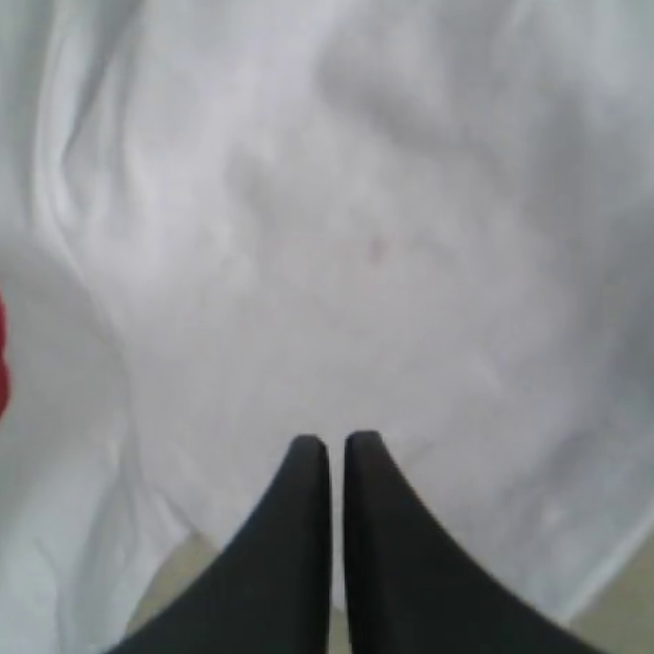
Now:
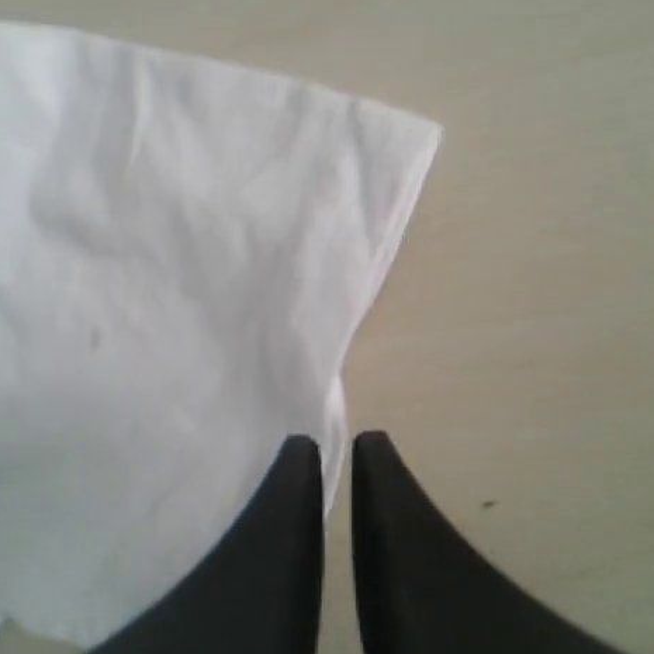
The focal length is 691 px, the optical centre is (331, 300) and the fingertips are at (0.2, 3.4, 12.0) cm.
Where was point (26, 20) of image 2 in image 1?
out of view
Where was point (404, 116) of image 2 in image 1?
out of view
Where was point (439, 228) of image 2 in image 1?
out of view
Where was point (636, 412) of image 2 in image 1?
out of view
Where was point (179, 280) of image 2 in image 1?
[524, 197]
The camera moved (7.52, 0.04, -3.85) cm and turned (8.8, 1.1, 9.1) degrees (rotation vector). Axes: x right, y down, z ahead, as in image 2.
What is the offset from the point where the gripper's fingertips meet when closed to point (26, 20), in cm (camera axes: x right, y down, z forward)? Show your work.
In image 1: out of view, so can't triangulate
Depth: about 20.0 cm
Right of the camera: about -8.7 cm
Down from the camera: about -8.0 cm
Offset = (right, down, depth) - fingertips = (-8.7, -8.0, 20.0) - (0.2, 3.4, 12.0) = (-8.9, -11.4, 8.0) cm
Between the fingers? no
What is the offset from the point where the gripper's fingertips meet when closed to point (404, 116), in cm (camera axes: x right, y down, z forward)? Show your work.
In image 1: out of view, so can't triangulate
Depth: about 15.7 cm
Right of the camera = (x - centre x) * depth / focal length = (404 - 331) * 15.7 / 691 = 1.7 cm
Down from the camera = (y - centre y) * depth / focal length = (116 - 300) * 15.7 / 691 = -4.2 cm
Offset = (right, down, depth) - fingertips = (1.7, -4.2, 15.7) - (0.2, 3.4, 12.0) = (1.5, -7.6, 3.7) cm
Between the fingers? no
